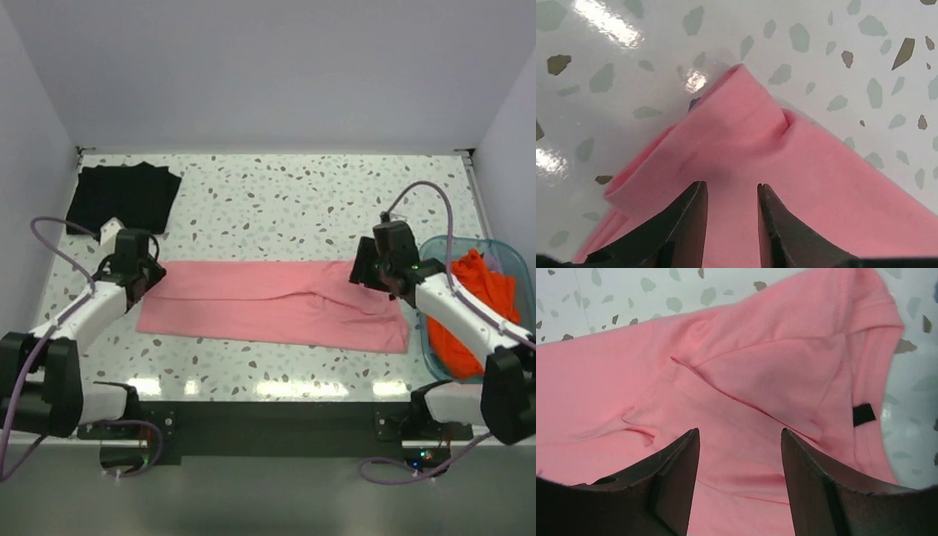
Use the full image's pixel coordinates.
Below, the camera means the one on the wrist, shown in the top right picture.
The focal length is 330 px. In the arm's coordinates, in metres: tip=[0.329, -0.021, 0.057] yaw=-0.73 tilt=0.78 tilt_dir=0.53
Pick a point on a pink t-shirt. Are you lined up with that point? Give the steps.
Pink t-shirt: pixel (812, 175)
Spot straight below the gripper: (715, 173)
Error right in the picture ≈ 0.061 m
Error up in the picture ≈ -0.006 m
Picture right, in the arm's axes = (cos(yaw), sin(yaw)) = (cos(-0.73), sin(-0.73)) = (0.745, -0.667)
Picture up, in the arm's axes = (-sin(yaw), cos(yaw)) = (0.667, 0.745)
Move = error right · picture right + error up · picture up = 0.061 · (0.745, -0.667) + (-0.006) · (0.667, 0.745) = (0.041, -0.045) m
Goal = tip + move = (0.329, -0.021) + (0.041, -0.045) = (0.370, -0.066) m
Distance to move = √(0.041² + (-0.045)²) = 0.061 m
Lined up (within 0.02 m)? 0.061 ≥ 0.02, so no
